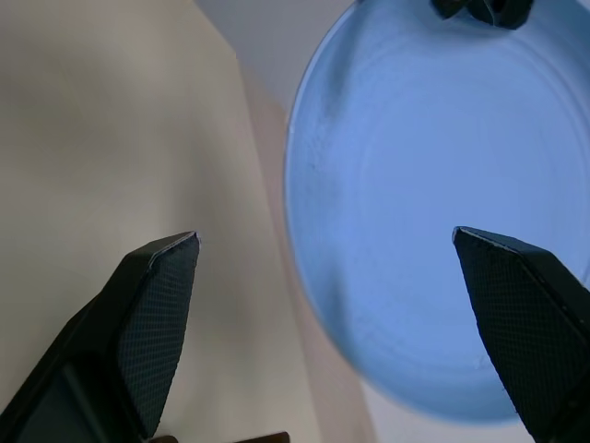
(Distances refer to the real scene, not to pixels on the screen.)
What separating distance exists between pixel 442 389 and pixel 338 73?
140mm

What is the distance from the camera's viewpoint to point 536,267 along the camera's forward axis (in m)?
0.07

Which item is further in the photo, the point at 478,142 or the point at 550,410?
the point at 478,142

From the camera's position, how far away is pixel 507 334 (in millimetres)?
78

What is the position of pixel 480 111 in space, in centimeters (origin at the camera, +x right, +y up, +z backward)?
(9.3, 5.4, -17.6)

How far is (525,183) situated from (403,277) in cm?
7.7

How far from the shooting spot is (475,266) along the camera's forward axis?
0.09 meters

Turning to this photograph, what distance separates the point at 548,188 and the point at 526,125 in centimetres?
3.3

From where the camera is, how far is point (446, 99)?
17.5cm

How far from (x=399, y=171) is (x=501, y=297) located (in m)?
0.10

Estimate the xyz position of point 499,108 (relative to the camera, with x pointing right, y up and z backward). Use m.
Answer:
(0.102, 0.055, -0.175)

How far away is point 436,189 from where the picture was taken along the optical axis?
0.16m

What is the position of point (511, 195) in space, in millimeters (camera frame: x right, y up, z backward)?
(105, 12, -172)

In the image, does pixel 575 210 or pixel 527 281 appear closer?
pixel 527 281

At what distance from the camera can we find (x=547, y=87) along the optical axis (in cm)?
17.8

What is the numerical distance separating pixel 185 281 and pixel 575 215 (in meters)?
0.19

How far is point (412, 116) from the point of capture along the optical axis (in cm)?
17.2

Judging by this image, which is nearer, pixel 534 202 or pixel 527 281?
pixel 527 281

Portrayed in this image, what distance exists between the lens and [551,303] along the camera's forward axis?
2.56 inches

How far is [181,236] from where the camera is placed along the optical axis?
9.3 cm

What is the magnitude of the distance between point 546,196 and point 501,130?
0.04 m
